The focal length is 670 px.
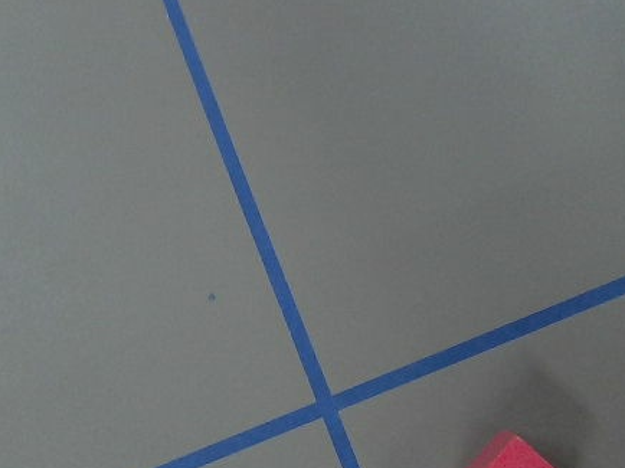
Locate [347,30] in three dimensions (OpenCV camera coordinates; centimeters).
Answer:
(2.4, -13.8, 46.7)

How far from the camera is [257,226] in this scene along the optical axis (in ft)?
1.45

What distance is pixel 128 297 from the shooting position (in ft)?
1.44

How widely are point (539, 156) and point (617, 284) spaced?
93mm

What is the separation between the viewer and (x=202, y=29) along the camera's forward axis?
0.48 meters

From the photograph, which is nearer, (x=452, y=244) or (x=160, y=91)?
(x=452, y=244)

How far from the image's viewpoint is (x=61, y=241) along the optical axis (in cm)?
45.4

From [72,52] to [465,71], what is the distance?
276mm

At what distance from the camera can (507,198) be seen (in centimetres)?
43.0

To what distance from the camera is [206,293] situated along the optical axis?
43.6 cm

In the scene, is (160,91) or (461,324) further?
(160,91)

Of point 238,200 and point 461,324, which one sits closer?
point 461,324

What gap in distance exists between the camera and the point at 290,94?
461 mm

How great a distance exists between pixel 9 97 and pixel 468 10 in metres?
0.33

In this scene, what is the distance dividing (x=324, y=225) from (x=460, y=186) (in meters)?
0.09

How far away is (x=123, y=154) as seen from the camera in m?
0.46

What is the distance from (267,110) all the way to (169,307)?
0.488 feet

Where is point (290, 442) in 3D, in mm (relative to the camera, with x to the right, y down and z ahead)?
(-14, 130, 409)

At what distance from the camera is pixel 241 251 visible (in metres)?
0.44

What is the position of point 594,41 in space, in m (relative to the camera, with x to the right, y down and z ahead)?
(0.183, -0.125, 0.448)

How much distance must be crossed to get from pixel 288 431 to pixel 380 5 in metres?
0.29
